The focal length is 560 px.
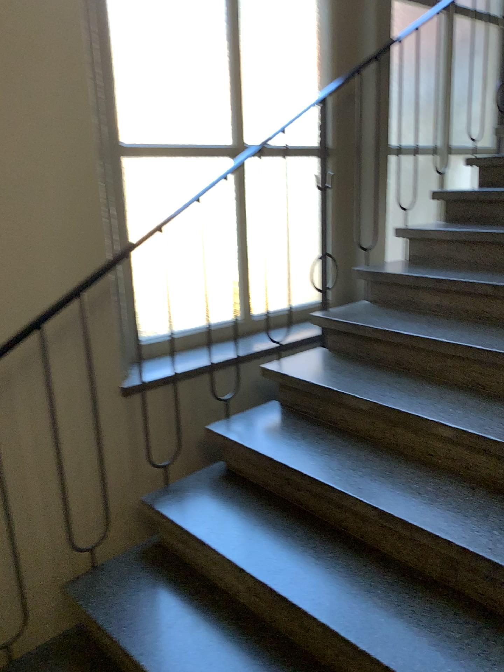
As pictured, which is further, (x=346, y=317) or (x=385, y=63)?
(x=385, y=63)

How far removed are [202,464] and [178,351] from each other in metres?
0.52

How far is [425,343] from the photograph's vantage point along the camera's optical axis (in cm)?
209

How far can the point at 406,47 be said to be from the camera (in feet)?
9.48

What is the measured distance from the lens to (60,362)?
2.04 metres

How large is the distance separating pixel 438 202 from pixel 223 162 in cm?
116

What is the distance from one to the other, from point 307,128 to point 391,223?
649 millimetres

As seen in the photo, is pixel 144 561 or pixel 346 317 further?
pixel 346 317

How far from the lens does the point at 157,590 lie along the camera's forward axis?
175cm

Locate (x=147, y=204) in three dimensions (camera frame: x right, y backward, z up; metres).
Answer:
(-0.45, -2.40, 0.53)

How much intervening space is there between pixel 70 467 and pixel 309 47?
2306 millimetres

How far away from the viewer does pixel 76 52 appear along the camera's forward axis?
1.86m

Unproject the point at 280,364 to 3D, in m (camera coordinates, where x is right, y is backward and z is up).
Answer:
(0.12, -2.27, -0.15)

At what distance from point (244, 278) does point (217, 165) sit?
56 cm

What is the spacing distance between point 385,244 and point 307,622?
6.26ft

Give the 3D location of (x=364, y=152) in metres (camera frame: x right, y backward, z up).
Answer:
(0.60, -2.96, 0.93)

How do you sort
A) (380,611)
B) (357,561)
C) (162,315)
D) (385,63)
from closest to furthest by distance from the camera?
(380,611) < (357,561) < (162,315) < (385,63)

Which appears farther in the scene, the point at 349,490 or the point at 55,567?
the point at 55,567

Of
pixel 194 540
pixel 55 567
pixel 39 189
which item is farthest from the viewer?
pixel 55 567

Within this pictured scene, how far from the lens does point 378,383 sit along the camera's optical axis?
2104 mm

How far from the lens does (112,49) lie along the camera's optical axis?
7.16ft

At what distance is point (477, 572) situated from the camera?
1451 millimetres

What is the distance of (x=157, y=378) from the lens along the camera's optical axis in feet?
7.10
